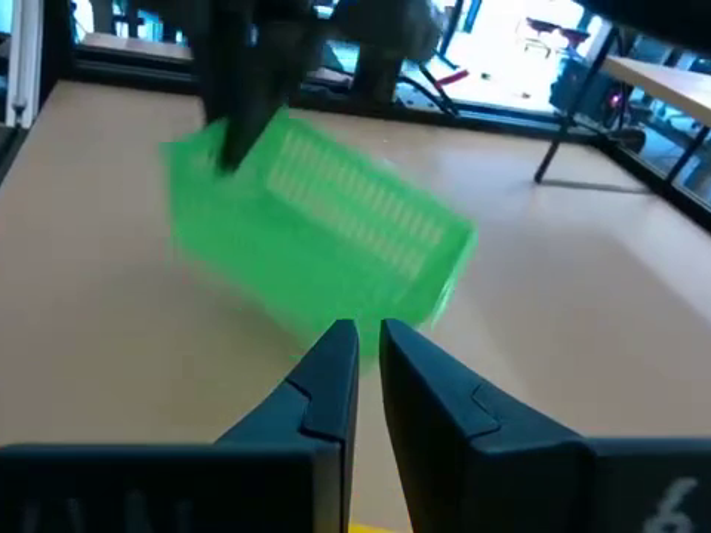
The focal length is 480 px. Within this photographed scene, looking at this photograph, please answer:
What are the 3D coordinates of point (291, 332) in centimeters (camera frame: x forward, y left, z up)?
(30.0, 4.1, -4.1)

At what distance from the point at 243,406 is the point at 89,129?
332 mm

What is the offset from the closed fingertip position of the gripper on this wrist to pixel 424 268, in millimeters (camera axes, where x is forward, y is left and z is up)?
(134, -28, 18)

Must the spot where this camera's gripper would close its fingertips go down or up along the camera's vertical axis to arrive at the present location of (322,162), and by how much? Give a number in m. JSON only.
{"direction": "up", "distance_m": 0.075}

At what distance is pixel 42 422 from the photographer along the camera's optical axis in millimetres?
219

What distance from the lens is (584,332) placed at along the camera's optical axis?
375 mm

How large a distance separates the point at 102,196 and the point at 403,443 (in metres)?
0.354

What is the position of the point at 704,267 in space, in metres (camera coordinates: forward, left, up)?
(0.511, -0.362, -0.001)

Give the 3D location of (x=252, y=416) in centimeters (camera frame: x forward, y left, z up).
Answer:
(6.4, 1.4, -2.0)

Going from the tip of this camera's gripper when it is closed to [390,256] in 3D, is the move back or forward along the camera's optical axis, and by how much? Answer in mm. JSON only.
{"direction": "forward", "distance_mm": 137}

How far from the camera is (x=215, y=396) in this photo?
0.253 meters

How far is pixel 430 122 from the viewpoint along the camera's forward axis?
0.644m

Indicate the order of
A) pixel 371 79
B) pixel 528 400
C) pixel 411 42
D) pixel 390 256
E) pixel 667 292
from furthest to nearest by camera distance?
1. pixel 371 79
2. pixel 667 292
3. pixel 528 400
4. pixel 390 256
5. pixel 411 42

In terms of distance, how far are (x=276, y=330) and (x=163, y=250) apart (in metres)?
0.105

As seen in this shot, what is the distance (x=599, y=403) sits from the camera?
0.319 meters

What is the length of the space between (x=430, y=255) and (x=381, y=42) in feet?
0.334

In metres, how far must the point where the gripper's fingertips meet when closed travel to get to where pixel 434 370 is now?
0.030

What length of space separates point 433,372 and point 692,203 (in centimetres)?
67.9

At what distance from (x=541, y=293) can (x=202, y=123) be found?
14.51 inches

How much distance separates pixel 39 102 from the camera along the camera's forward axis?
1.445 ft

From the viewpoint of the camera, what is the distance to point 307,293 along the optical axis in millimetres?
219

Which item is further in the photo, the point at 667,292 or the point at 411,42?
the point at 667,292

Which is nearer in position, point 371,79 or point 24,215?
point 24,215

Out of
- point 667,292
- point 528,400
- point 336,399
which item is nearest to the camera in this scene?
point 336,399

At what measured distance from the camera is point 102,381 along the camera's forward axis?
0.800 ft

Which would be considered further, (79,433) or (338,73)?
(338,73)

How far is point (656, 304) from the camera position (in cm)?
43.3
